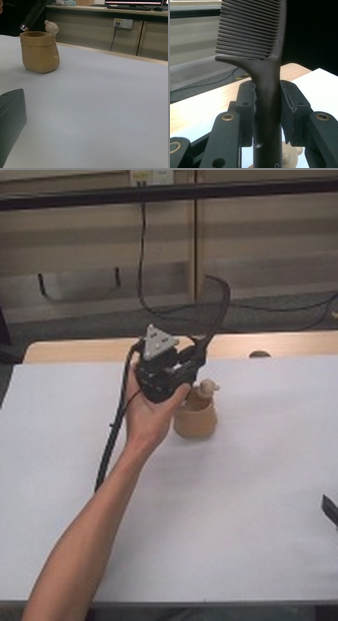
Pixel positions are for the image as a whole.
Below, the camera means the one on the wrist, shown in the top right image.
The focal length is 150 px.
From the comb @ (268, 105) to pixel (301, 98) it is 0.02 metres.
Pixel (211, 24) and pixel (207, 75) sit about 0.61 metres from each other.
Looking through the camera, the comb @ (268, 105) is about 0.09 metres away.
